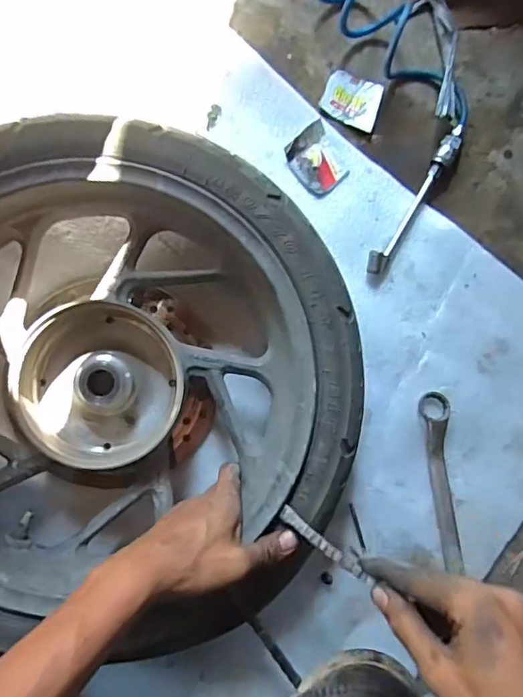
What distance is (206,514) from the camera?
43.8 cm

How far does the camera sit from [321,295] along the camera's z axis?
0.463 metres

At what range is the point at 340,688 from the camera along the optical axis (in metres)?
0.459

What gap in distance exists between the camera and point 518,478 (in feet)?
1.979

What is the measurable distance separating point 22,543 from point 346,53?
0.615m

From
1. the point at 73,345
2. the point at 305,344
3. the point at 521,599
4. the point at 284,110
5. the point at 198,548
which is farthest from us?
the point at 284,110

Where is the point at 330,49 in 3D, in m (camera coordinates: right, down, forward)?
(0.079, -0.341, 0.604)

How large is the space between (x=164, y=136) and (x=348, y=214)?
0.758 ft

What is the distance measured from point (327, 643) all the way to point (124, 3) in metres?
0.729

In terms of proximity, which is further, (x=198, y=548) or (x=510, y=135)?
(x=510, y=135)

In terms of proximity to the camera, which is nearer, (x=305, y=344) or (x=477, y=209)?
(x=305, y=344)

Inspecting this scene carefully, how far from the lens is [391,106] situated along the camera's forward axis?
1.985 feet

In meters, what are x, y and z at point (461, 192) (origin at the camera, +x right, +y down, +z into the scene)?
(0.232, -0.180, 0.613)

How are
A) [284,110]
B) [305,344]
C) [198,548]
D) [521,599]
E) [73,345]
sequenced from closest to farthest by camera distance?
[521,599]
[198,548]
[305,344]
[73,345]
[284,110]

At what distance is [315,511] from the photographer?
45.7 cm

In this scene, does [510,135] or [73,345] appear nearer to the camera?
[73,345]

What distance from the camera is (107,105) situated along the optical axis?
0.585 metres

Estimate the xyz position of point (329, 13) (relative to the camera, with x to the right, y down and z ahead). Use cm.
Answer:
(7.7, -38.0, 60.0)

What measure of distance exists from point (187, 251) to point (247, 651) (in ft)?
1.406

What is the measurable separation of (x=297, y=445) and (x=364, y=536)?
18.1 cm

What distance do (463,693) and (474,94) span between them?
59.7 cm

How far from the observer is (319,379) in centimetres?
46.5

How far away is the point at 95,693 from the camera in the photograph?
0.524m
